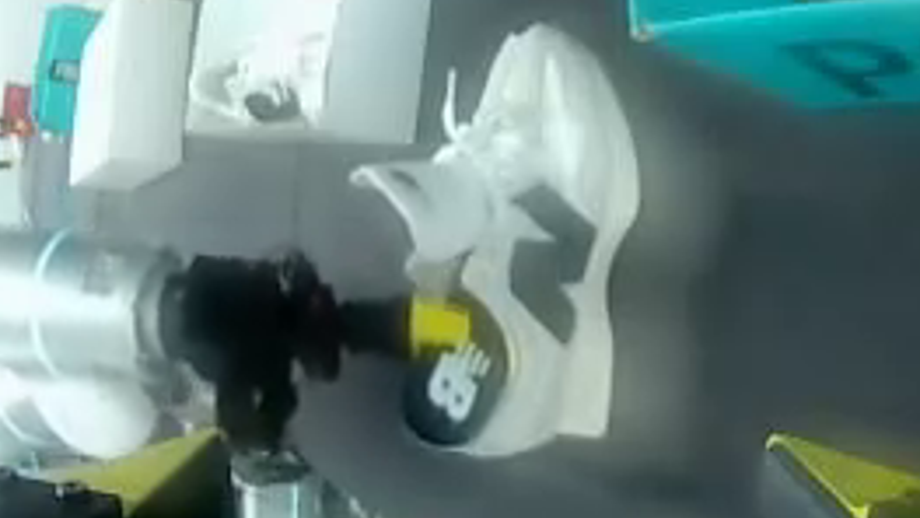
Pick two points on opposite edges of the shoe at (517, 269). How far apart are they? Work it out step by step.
True size ~ 22.5 cm
Edge pixels: (480, 99), (554, 434)
Size in pixels = sqrt((554 - 480)**2 + (434 - 99)**2) = 343 px
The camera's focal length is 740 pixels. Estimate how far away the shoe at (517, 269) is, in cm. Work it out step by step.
Depth = focal length * true size / size in pixels = 740 * 22.5 / 343 = 48.5 cm
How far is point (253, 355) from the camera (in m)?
0.41
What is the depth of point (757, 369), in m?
0.40
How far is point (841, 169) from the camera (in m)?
0.37
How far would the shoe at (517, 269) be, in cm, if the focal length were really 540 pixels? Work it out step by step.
Depth = focal length * true size / size in pixels = 540 * 22.5 / 343 = 35.4 cm
